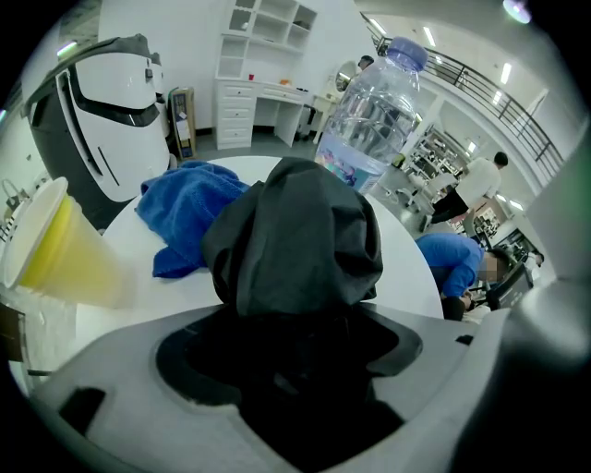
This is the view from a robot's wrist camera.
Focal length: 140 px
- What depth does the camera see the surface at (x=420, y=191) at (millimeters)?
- approximately 1763 mm
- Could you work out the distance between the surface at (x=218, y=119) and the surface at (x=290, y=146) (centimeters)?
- approximately 102.4 cm
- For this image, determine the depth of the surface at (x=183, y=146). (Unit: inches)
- approximately 38.4 in
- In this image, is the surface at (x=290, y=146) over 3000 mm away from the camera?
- no
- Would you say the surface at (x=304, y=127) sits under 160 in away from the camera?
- yes
